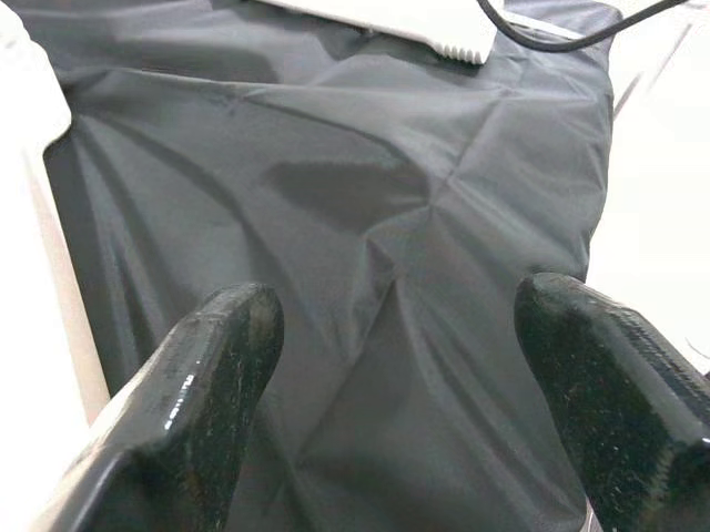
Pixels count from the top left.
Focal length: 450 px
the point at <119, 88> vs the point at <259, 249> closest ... The point at <259, 249>.
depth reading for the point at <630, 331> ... 6.8 cm.
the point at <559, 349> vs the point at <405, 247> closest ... The point at <559, 349>.
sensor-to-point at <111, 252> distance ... 15.5 cm.
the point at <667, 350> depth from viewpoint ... 6.4 cm.
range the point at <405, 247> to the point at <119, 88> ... 14.4 cm.
